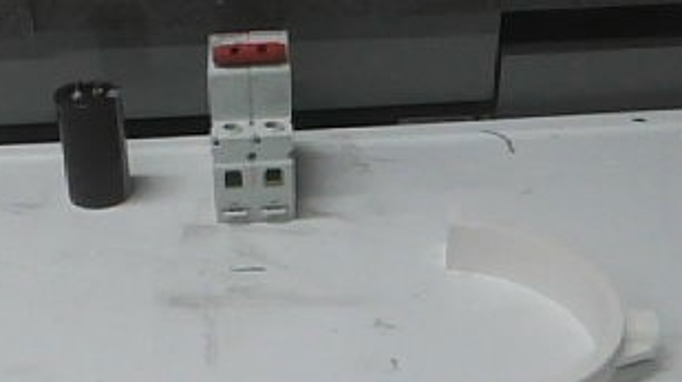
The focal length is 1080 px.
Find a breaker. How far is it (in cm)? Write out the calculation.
Position in the image: (254, 160)
Endpoints: (211, 127), (293, 124)
Apparent span = sqrt((293 - 211)^2 + (127 - 124)^2) = 82 px
Physical span: about 3.5 cm
Depth = focal length * physical span / apparent span = 1080 * 3.5 / 82 = 46.1 cm
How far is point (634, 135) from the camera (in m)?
0.535
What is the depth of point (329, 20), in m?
0.522
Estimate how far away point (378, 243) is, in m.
0.469
